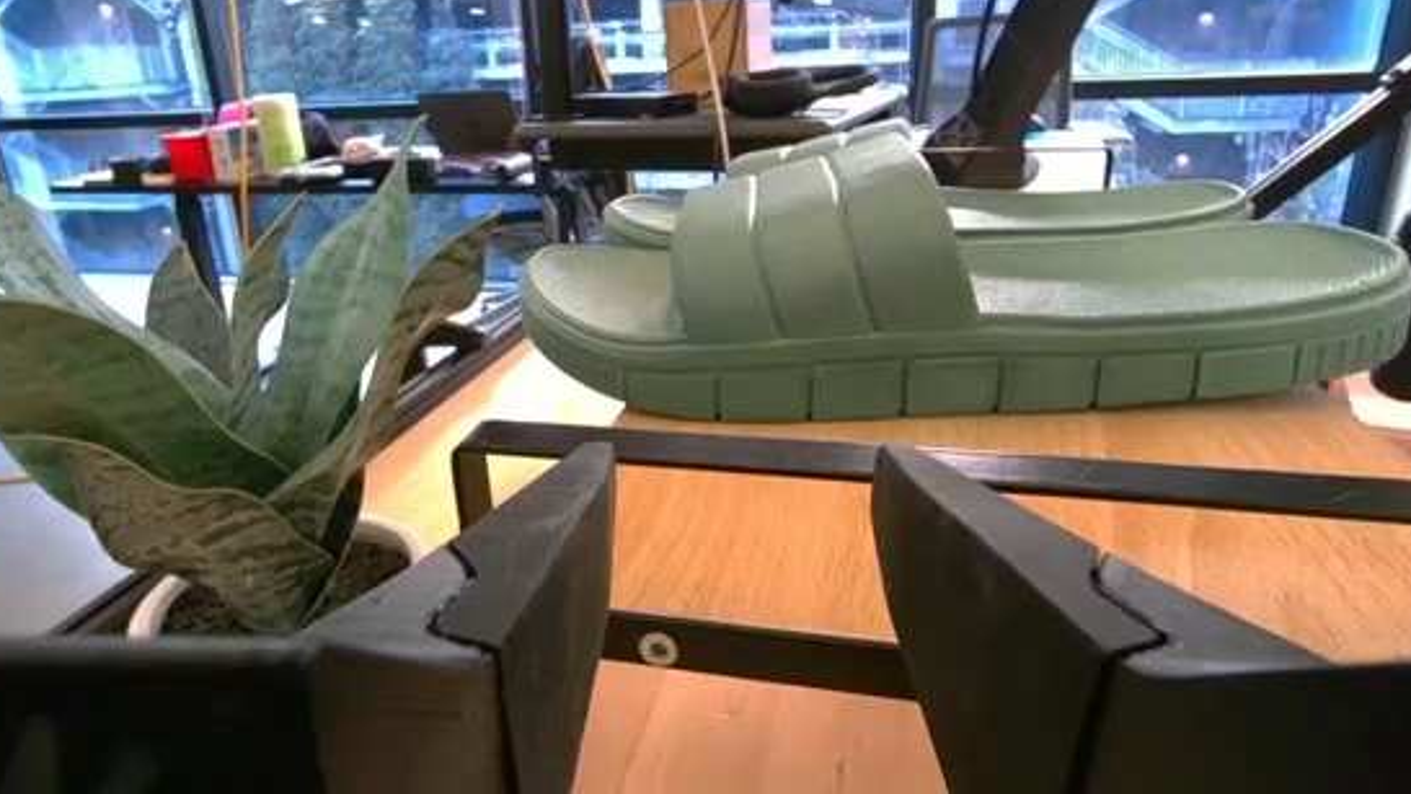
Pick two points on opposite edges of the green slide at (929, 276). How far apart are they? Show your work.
Actual size ≈ 26.6 cm
Edges: (523, 292), (1406, 259)
Apparent size = √((1406 - 523)² + (292 - 259)²) = 884 px
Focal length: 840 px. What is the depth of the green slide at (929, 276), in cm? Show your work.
Distance from the camera = focal length × actual size / apparent size = 840 × 26.6 / 884 = 25.3 cm
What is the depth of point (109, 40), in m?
3.30
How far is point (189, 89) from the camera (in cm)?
331.9
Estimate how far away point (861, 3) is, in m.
2.68
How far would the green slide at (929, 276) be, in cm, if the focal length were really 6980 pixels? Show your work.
Distance from the camera = focal length × actual size / apparent size = 6980 × 26.6 / 884 = 210.0 cm
